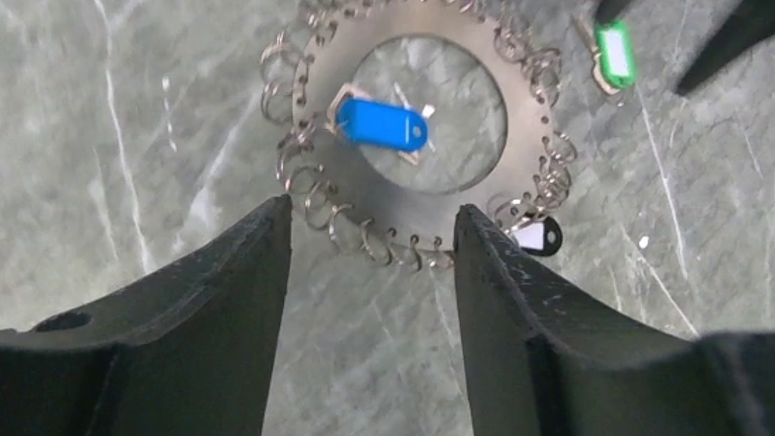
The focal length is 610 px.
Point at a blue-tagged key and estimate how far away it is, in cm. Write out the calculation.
Location: (375, 123)
Opposite edges: (337, 117), (428, 133)
Apparent span = sqrt((428 - 337)^2 + (133 - 117)^2) = 92 px
Real span ≈ 4.8 cm
Depth = focal length * real span / apparent span = 610 * 4.8 / 92 = 31.8 cm
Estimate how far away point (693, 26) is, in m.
0.40
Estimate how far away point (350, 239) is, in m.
0.29
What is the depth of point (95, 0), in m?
0.28
